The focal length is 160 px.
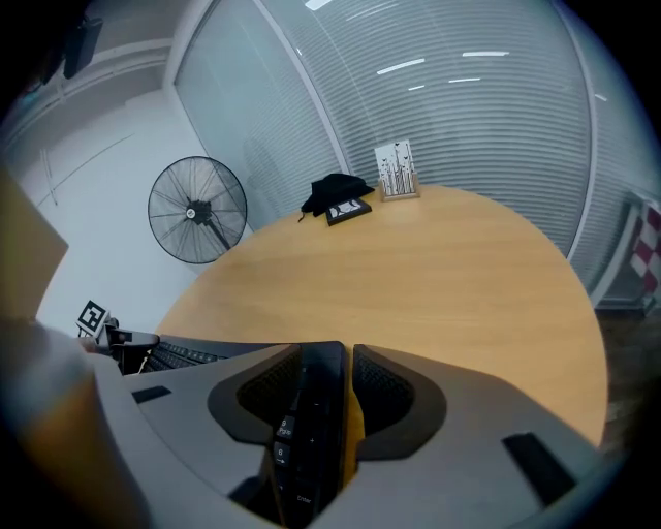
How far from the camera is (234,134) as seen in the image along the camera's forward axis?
2.464 ft

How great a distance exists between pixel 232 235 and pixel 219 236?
0.121 m

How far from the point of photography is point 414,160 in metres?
0.502

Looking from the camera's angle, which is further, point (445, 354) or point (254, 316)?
point (254, 316)

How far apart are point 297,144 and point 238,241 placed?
2.619ft

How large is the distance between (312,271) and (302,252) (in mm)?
87

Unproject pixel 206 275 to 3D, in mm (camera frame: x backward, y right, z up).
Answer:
(-528, -489, -38)

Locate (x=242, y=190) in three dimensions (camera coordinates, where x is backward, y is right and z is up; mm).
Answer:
(-957, -612, 529)

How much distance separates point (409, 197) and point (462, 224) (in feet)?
0.611

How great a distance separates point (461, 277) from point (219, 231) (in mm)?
1376

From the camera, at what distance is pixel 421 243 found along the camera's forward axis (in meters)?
0.208

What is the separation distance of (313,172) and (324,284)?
0.735 m

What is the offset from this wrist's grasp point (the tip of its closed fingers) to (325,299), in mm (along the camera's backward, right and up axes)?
(-90, 2, 11)

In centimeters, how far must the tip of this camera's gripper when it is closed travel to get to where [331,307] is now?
7.6

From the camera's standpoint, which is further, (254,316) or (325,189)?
(325,189)

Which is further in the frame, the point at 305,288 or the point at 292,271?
the point at 292,271

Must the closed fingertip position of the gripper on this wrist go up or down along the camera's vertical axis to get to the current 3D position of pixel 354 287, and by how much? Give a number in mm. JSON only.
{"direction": "up", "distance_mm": 26}

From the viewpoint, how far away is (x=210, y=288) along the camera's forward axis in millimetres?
388

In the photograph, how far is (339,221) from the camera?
38.2 centimetres

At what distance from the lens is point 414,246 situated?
0.209 metres

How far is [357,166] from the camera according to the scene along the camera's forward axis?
627mm

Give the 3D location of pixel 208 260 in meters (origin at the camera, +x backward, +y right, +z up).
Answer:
(-1.017, -0.920, 0.038)

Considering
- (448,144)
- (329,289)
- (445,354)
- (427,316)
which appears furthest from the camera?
(448,144)

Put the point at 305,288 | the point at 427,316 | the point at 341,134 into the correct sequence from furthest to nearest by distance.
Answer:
the point at 341,134 → the point at 305,288 → the point at 427,316

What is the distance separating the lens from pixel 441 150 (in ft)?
1.399

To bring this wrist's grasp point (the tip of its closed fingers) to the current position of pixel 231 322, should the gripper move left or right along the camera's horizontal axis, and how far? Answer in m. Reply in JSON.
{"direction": "left", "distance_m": 0.154}

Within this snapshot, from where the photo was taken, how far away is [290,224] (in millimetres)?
553
